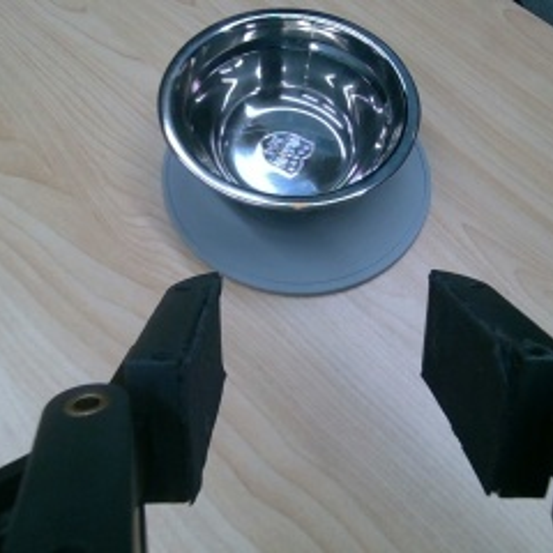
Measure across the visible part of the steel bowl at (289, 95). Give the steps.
Actual size ≈ 13.4 cm
Edges: (160, 109), (418, 109)
Apparent size = 418 - 160 = 258 px
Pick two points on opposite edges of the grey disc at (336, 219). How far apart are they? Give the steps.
Actual size ≈ 14.3 cm
Edges: (177, 224), (425, 217)
Apparent size = sqrt((425 - 177)^2 + (224 - 217)^2) = 248 px
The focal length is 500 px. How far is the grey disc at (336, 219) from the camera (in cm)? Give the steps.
Depth = focal length * actual size / apparent size = 500 * 14.3 / 248 = 28.8 cm
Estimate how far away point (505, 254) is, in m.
0.289
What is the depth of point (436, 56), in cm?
35.2
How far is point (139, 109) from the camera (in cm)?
32.1
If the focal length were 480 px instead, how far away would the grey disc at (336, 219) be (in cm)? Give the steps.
Depth = focal length * actual size / apparent size = 480 * 14.3 / 248 = 27.7 cm
